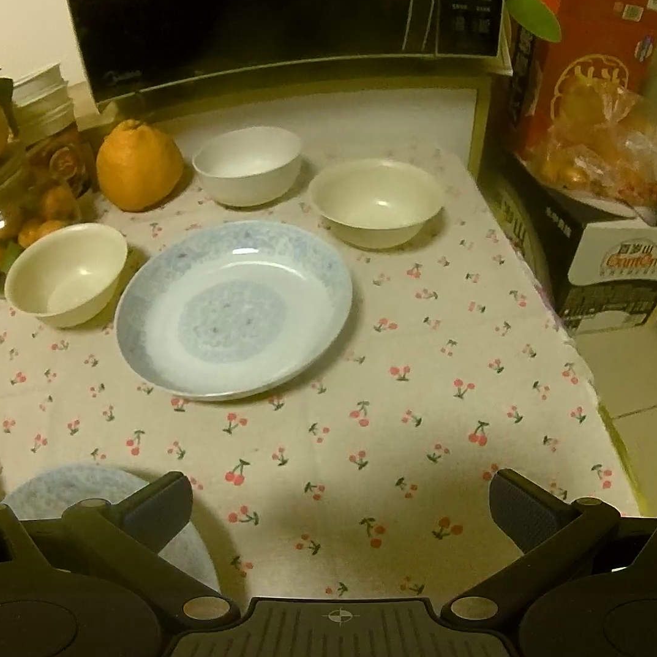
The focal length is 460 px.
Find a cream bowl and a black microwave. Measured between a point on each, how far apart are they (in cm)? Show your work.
Cream bowl: at (372, 202), depth ≈ 41.2 cm
Black microwave: at (158, 12), depth ≈ 31.4 cm
Difference in the image plane ≈ 27.6 cm
Depth difference = 41.2 - 31.4 = 9.8 cm
Total distance = sqrt(difference in the image plane^2 + depth difference^2) = sqrt(27.6^2 + 9.8^2) = 29.3 cm
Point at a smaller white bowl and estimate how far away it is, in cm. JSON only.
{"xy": [253, 150], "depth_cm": 44.9}
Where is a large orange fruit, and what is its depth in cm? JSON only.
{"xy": [138, 164], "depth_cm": 39.3}
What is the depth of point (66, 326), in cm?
33.0
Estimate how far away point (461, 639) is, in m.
0.050
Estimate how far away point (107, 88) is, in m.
0.364
